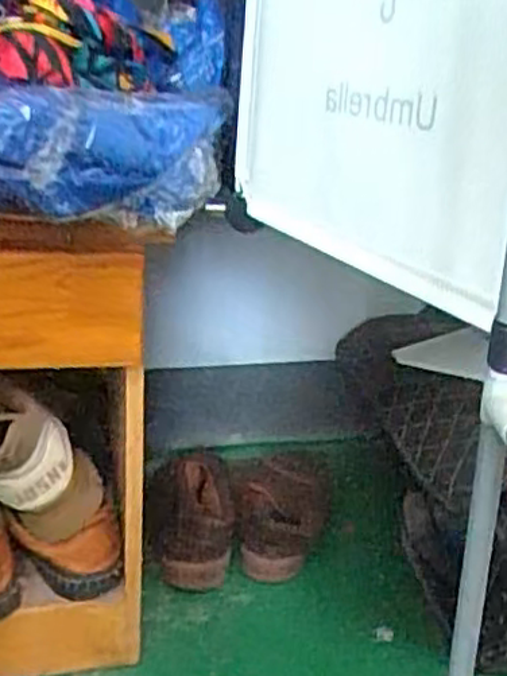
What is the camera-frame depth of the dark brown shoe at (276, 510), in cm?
109.4
